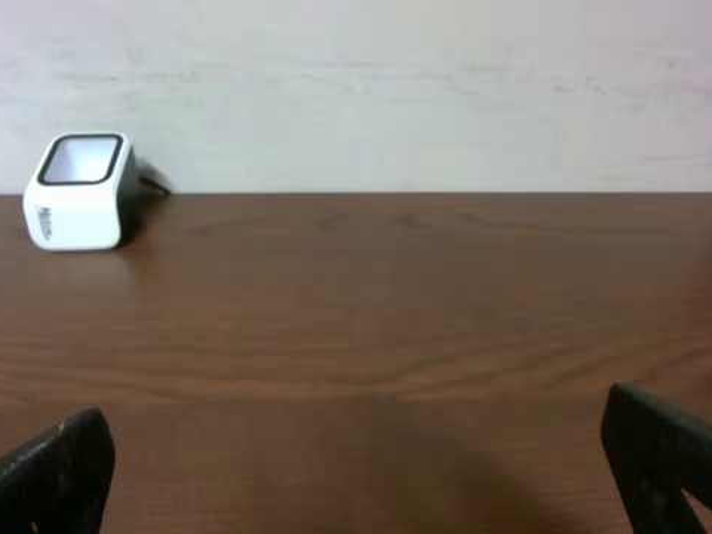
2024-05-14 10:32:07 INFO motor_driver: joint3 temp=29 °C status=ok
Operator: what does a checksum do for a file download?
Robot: It lets you check that the file wasn't corrupted or changed along the way.
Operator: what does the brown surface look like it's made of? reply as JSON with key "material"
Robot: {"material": "wood or wood-look laminate"}
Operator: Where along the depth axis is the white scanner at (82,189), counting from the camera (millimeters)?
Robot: Around 446 mm.
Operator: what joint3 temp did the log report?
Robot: 29 °C
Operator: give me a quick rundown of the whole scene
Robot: A mostly empty brown wood-grain surface sits against a pale, streaky backdrop. A small white device with a dark-framed top panel is at the upper left, with a dark cable behind it. Two dark gripper fingers show at the lower left and lower right edges.
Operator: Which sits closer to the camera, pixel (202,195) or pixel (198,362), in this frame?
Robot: Pixel (198,362).
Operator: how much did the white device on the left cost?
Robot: I can't tell its price from a photo.
